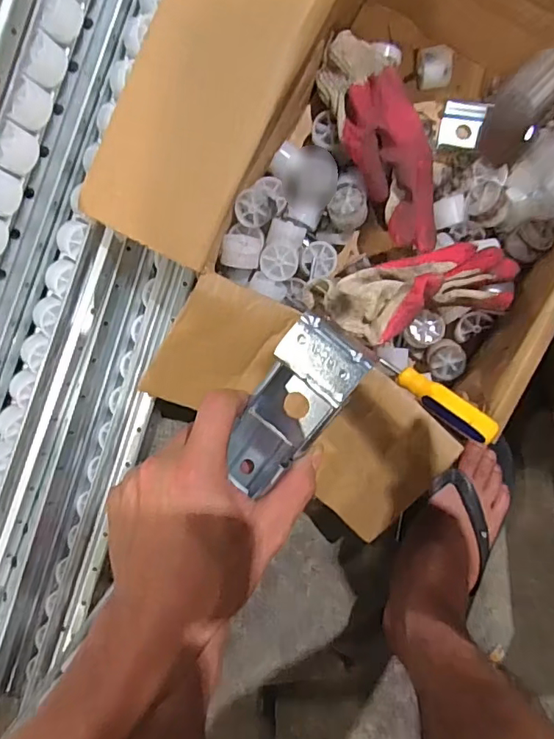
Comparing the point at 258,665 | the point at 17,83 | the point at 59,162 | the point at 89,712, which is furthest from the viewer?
the point at 258,665

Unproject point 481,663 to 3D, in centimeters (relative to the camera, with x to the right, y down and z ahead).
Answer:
(14.3, 20.5, 36.2)

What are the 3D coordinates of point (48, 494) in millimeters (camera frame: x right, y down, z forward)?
(-215, 117, 488)

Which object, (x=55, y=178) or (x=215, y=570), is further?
(x=55, y=178)

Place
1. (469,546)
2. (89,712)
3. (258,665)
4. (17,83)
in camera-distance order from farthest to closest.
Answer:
(258,665) > (469,546) > (17,83) > (89,712)

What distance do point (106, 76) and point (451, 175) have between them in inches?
13.34

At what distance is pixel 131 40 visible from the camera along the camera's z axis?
1.471 ft

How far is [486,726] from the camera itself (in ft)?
0.984

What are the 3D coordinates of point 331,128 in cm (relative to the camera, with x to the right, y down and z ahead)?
(5.1, -22.6, 48.7)

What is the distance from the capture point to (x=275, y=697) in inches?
21.44

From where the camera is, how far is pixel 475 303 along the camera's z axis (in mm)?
461

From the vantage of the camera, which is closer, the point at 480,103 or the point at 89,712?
the point at 89,712

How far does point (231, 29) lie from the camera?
15.27 inches

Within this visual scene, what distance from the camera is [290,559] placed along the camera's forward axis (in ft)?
1.782

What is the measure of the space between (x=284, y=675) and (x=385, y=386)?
344mm

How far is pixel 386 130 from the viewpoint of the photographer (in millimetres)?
446

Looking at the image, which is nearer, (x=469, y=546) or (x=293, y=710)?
(x=469, y=546)

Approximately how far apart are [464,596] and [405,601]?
2.17 inches

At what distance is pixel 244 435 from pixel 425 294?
229 millimetres

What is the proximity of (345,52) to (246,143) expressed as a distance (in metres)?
0.169

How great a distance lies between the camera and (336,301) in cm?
43.3

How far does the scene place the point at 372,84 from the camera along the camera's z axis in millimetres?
461

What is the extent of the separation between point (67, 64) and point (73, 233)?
13.4cm
